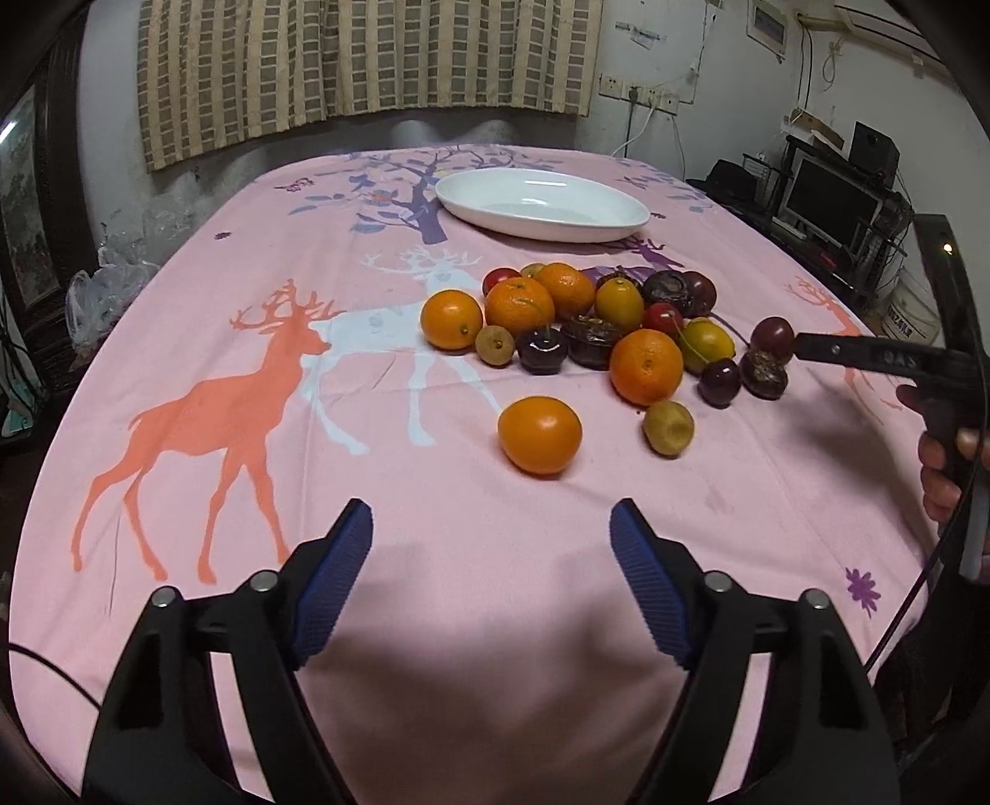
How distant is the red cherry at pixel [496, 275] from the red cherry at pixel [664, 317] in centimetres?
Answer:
12.3
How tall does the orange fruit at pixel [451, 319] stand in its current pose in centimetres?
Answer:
2.9
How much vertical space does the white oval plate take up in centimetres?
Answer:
3.4
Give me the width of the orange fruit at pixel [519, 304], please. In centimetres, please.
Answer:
4.3
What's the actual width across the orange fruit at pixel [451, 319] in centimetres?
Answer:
3.7
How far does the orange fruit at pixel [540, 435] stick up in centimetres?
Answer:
2.7
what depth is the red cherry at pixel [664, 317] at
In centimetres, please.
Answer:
24.2
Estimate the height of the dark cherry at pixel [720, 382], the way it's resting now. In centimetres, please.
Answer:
2.0
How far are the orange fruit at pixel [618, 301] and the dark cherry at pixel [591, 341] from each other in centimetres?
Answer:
4.5
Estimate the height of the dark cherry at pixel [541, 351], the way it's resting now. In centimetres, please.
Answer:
1.9
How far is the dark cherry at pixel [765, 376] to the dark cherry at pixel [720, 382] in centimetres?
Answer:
5.4
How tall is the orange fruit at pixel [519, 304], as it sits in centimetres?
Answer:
3.1
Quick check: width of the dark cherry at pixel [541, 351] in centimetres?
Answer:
2.9
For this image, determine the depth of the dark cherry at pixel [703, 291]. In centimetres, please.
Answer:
27.1
